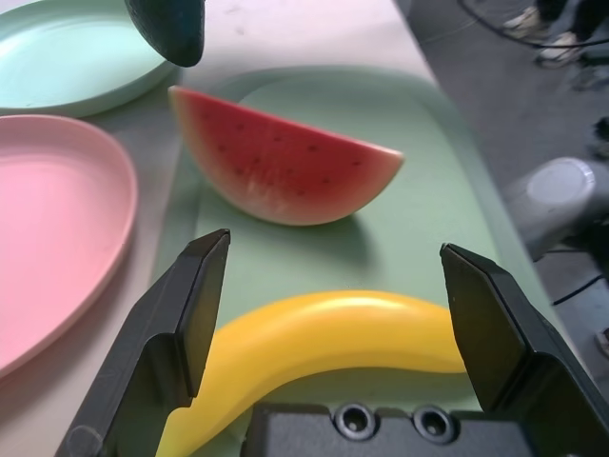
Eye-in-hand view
Input: What is the direct line distance between the point at (121, 74) and the point at (405, 387), in centimeters? Roughly is fine. Format: JSON
Output: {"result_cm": 35}
Input: What is the direct line distance between the point at (32, 122) and the point at (497, 139), in centimeters? Roughly is fine. Format: JSON
Output: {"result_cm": 151}
Input: What is the direct line distance between the point at (554, 105) and the point at (252, 46), in centimeters? Roughly is fine. Format: JSON
Output: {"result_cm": 161}
Input: Looking at this photo, what's the depth of the point at (405, 387), in centimeters? Roughly is fine. Format: JSON
Output: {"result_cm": 18}
